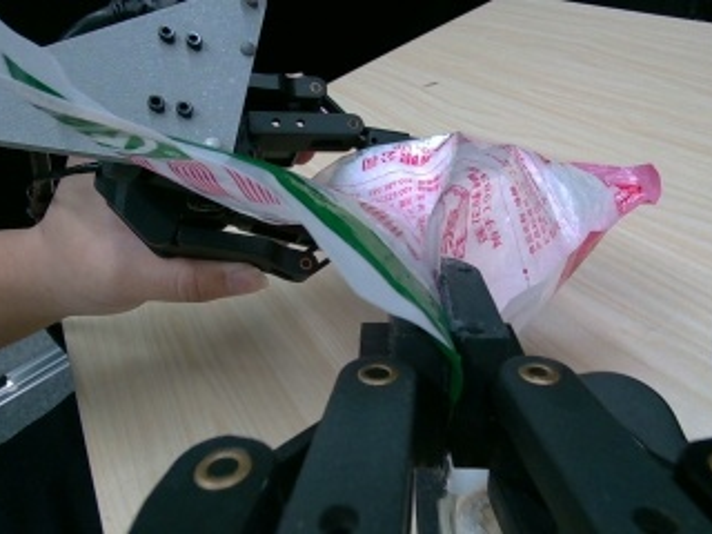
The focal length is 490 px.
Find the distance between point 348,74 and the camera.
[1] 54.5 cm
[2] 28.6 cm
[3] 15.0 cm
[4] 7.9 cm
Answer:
1
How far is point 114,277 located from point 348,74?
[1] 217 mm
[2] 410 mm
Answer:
2
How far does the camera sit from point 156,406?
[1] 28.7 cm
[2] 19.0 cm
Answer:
1
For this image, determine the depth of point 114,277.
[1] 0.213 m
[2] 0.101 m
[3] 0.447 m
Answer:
1
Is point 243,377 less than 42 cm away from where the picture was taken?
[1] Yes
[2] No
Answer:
1
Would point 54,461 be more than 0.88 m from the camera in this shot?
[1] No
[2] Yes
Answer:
1
